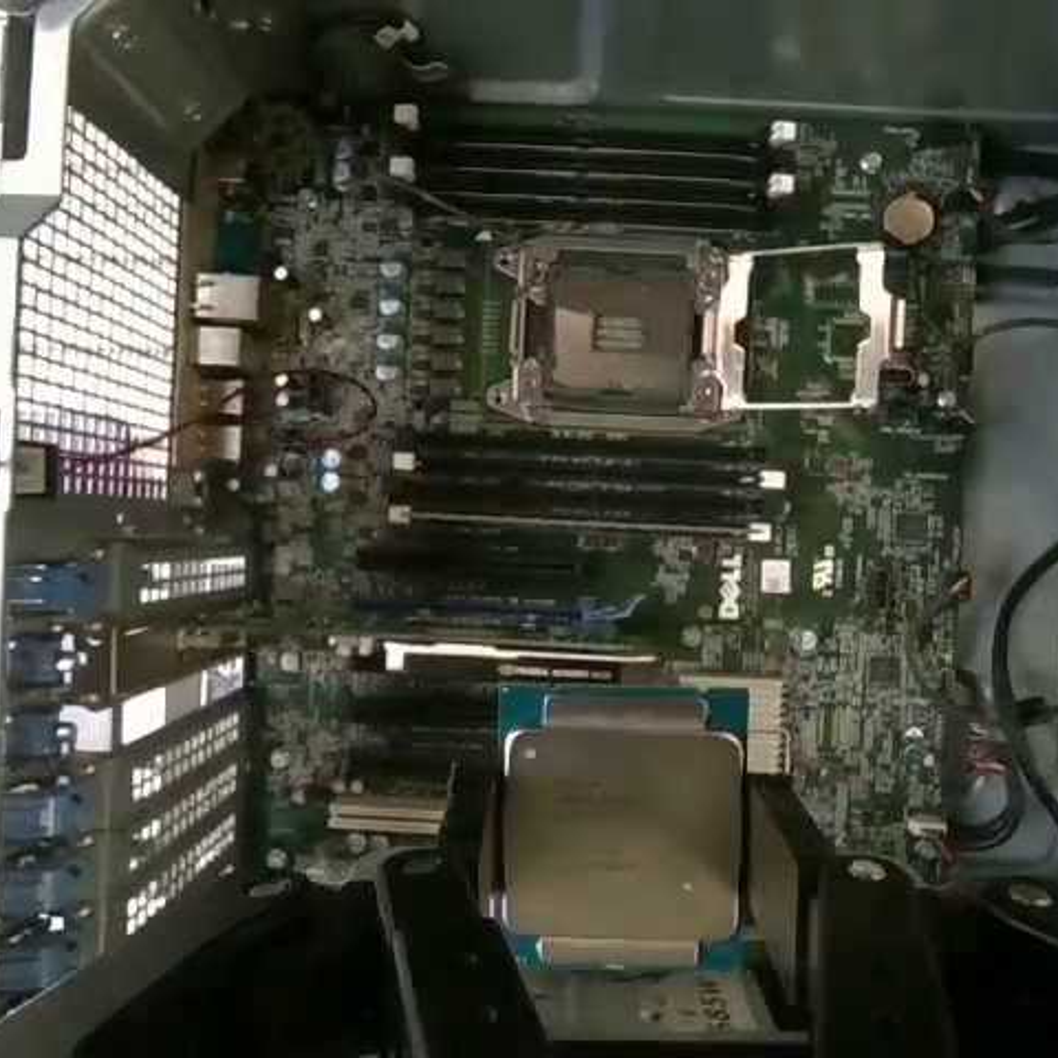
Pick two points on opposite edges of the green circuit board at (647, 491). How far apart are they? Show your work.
True span ≈ 28.8 cm
Opposite edges: (252, 491), (959, 491)
Span in the image = 959 - 252 = 707 px
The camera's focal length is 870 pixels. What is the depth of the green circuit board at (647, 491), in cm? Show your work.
Distance from the camera = focal length * true span / span in the image = 870 * 28.8 / 707 = 35.4 cm
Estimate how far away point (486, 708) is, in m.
0.35
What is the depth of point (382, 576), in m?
0.35
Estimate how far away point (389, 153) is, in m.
0.35
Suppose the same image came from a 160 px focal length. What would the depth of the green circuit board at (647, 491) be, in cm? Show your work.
Distance from the camera = focal length * true span / span in the image = 160 * 28.8 / 707 = 6.5 cm
